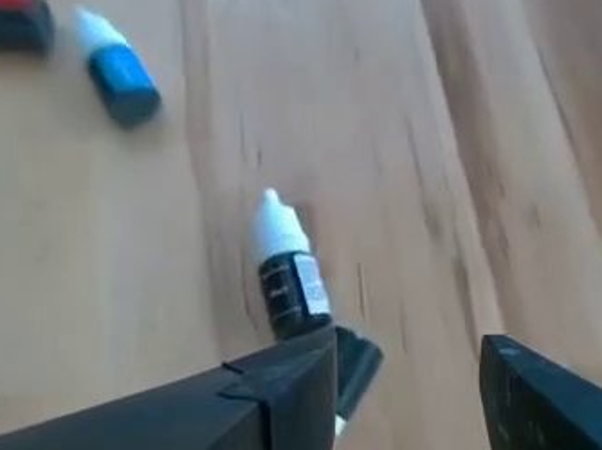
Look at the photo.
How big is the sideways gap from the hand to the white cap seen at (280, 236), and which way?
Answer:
3.6 cm left
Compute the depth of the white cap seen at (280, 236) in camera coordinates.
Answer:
18.4 cm
